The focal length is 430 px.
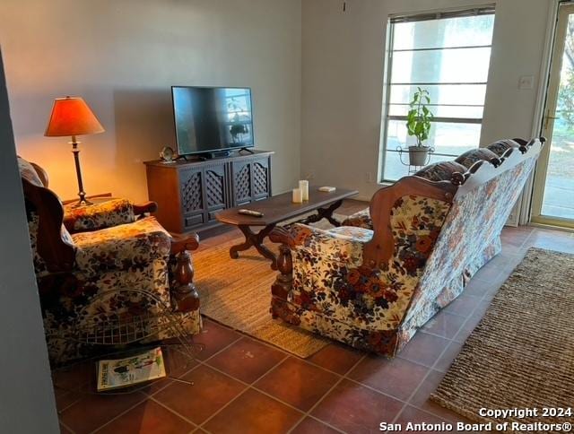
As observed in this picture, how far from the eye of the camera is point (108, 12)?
3.61 metres

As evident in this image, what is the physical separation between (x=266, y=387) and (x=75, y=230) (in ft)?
5.01

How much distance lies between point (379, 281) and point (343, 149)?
374 centimetres

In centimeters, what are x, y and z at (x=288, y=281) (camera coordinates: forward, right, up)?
(250, 1, -37)

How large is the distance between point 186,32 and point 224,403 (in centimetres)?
359

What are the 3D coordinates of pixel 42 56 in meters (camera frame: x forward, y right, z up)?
(3.24, -1.82, 1.19)

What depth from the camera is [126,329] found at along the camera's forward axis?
2266mm

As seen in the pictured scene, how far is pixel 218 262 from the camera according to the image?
356cm

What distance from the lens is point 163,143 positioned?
13.9ft

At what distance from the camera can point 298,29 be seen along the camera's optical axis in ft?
18.3

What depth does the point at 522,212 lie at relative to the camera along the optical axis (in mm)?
4504

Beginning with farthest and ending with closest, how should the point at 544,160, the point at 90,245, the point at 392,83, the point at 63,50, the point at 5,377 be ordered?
the point at 392,83, the point at 544,160, the point at 63,50, the point at 90,245, the point at 5,377

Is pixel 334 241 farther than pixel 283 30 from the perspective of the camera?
No

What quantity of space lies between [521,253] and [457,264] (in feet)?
5.07

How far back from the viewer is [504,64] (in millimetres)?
4293

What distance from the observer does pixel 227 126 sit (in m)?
4.39

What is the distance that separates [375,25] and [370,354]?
4083mm

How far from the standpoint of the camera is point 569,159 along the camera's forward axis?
14.0 ft

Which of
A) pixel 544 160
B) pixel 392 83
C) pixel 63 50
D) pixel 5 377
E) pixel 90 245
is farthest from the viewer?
pixel 392 83

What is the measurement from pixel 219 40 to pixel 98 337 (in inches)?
136

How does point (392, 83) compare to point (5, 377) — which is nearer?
point (5, 377)

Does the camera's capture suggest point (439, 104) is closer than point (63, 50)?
No

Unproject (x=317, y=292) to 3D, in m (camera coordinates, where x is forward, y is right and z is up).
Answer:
(2.36, 0.16, -0.41)
